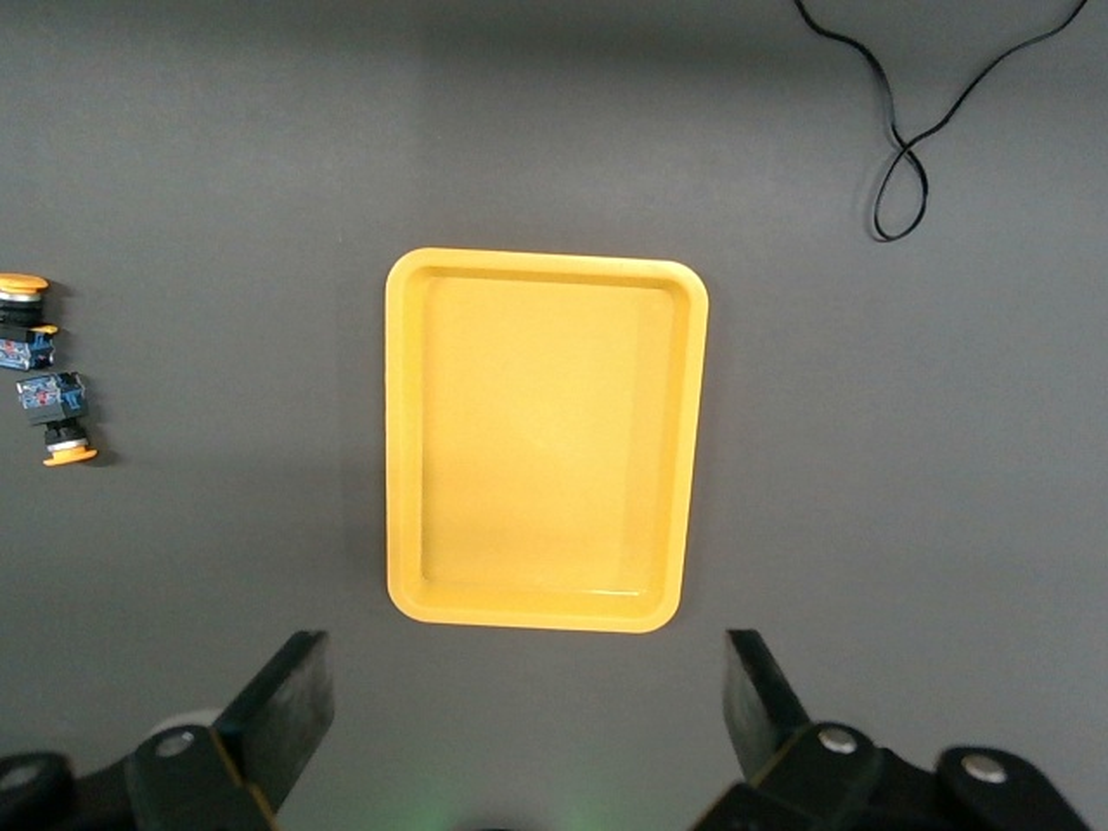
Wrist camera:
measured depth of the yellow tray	59 cm
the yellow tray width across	26 cm
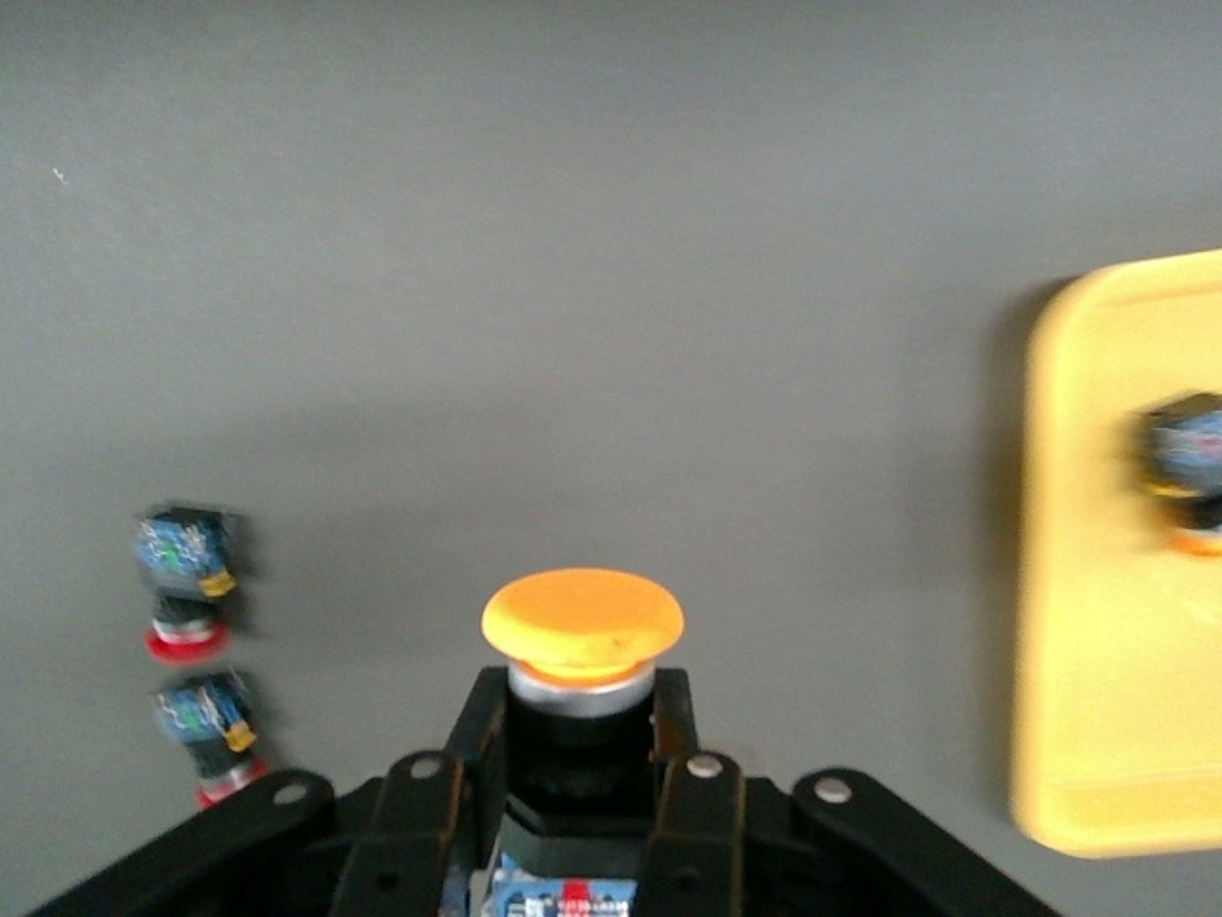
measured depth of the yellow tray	42 cm
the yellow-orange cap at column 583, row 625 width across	4 cm
